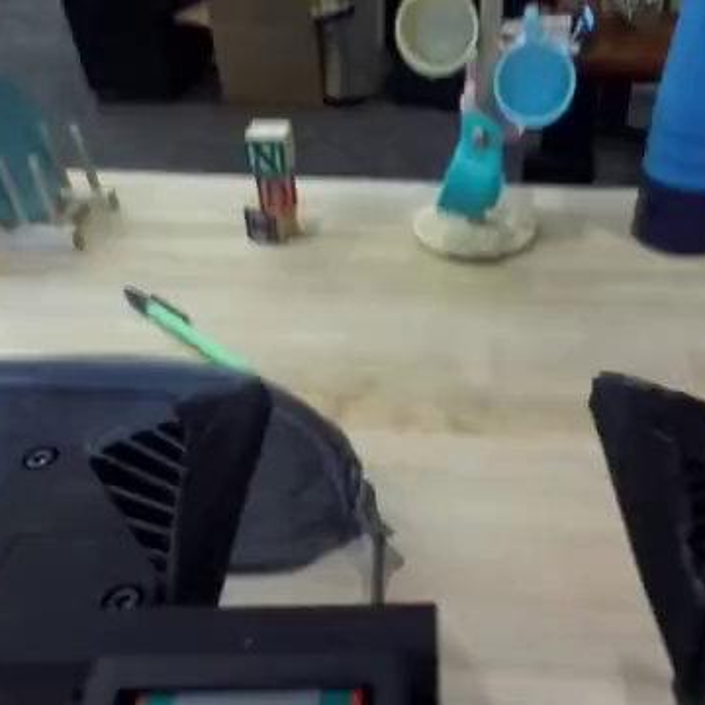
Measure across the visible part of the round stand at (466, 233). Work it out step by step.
Physical size ≈ 9.7 cm
Opposite edges: (416, 236), (537, 229)
Size in the image = √((537 − 416)² + (236 − 229)²) = 121 px
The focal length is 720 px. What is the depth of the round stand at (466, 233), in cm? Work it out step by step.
Distance from the camera = focal length × physical size ÷ size in the image = 720 × 9.7 ÷ 121 = 57.7 cm
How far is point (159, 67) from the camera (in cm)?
315.2
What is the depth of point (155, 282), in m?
0.533
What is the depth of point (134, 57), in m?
3.129
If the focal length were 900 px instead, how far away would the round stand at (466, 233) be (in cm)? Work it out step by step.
Distance from the camera = focal length × physical size ÷ size in the image = 900 × 9.7 ÷ 121 = 72.1 cm
